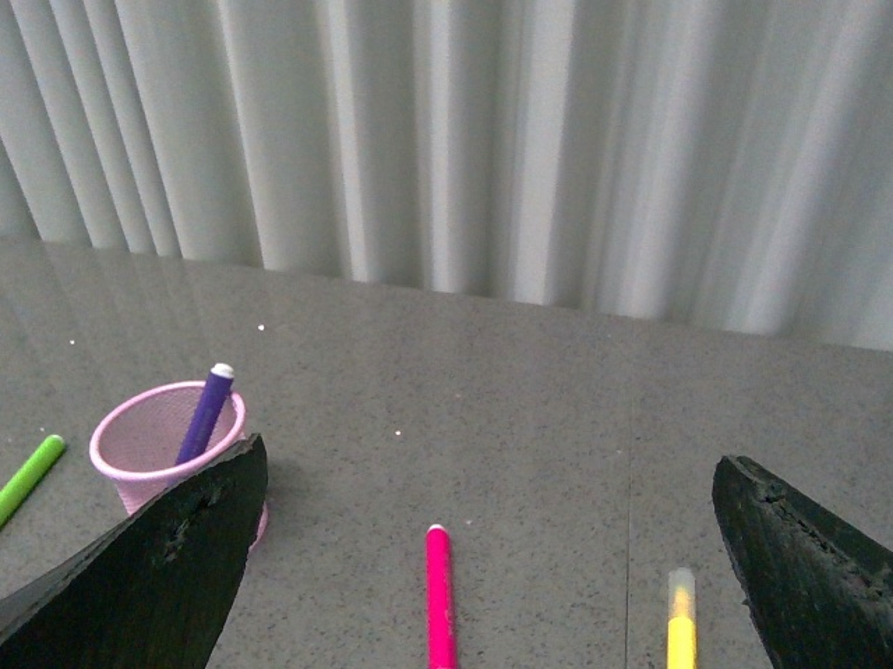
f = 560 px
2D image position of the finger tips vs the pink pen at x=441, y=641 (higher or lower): Higher
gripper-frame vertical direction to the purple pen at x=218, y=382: Down
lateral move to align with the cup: Left 8.4 in
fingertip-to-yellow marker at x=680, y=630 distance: 11.4 in
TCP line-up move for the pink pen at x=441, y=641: Left 0.4 in, down 9.1 in
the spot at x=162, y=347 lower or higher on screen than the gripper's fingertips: Higher
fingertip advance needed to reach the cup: 7.9 in
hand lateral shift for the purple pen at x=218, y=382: Left 6.0 in
